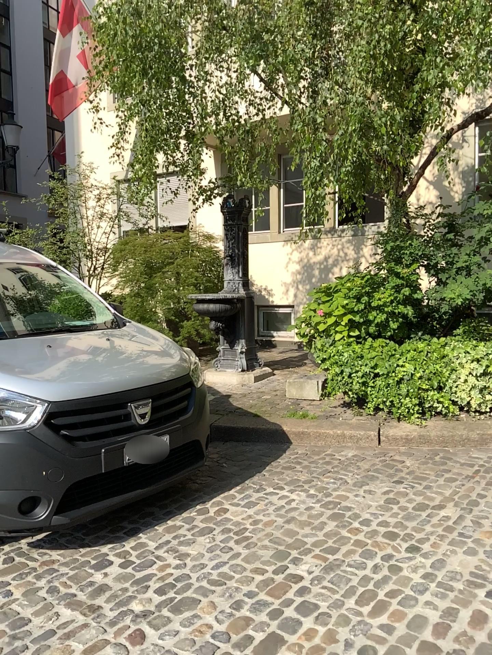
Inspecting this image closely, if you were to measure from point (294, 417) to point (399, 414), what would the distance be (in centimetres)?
93

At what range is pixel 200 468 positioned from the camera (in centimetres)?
383

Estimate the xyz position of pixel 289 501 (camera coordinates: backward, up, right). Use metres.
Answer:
(-3.24, -1.05, 0.25)

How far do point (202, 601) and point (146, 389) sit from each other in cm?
113

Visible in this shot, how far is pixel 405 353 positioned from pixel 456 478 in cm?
140

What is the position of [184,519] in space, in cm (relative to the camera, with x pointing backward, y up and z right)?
(-304, -108, -35)

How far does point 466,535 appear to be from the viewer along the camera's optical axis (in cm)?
273

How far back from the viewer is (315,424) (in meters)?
4.72

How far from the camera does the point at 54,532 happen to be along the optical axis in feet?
9.52

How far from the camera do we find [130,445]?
9.36 ft

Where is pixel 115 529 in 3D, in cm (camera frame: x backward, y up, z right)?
(-293, -110, -71)

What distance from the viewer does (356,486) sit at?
3414 mm

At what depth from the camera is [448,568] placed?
244 centimetres

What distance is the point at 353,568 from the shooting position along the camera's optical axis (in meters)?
2.48

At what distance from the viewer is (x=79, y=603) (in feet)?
7.52

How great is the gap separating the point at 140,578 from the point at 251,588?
1.67ft
